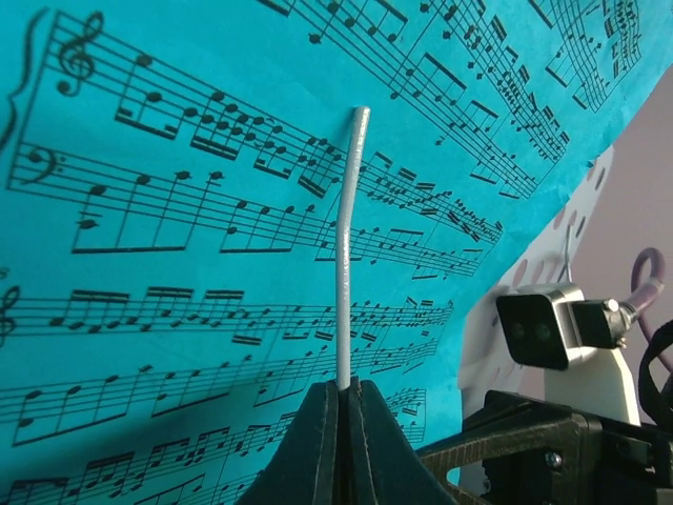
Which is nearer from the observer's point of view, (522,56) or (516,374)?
(522,56)

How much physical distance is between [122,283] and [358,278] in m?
0.064

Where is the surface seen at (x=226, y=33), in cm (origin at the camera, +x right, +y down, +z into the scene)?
(-1.8, -3.4, 6.3)

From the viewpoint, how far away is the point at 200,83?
2.54 inches

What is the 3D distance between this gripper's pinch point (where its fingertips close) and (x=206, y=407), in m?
0.033

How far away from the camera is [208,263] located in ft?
0.267

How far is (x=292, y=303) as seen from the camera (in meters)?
0.103

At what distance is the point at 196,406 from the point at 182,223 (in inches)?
1.84

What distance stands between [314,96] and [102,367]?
0.065 m

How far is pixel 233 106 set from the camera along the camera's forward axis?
0.229 ft

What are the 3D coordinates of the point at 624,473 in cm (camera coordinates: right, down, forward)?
(12.6, 9.7, 18.1)

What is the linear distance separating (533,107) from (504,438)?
5.37 inches

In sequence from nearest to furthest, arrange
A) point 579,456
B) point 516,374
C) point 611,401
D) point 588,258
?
1. point 579,456
2. point 611,401
3. point 516,374
4. point 588,258

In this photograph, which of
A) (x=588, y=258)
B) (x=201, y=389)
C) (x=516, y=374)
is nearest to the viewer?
(x=201, y=389)

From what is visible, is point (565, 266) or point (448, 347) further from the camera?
point (565, 266)

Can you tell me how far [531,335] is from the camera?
222 millimetres

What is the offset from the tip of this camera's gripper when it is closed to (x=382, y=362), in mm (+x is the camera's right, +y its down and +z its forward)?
(14, 4, 54)

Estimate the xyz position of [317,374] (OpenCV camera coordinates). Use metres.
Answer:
(-0.007, 0.035, 0.123)

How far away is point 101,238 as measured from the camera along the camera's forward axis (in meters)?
0.065

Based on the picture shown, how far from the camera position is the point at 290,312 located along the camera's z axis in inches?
4.09

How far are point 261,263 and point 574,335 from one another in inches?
7.27

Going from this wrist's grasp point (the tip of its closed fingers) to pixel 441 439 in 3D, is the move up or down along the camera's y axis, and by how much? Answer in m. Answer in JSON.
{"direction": "down", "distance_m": 0.046}

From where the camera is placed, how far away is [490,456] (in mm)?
177

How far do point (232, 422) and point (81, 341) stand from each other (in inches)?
1.93

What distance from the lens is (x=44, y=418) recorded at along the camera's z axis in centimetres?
7.2

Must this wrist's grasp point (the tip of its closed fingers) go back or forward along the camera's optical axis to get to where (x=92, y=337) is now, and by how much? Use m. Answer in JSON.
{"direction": "back", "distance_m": 0.023}

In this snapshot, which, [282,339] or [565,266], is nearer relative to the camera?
[282,339]
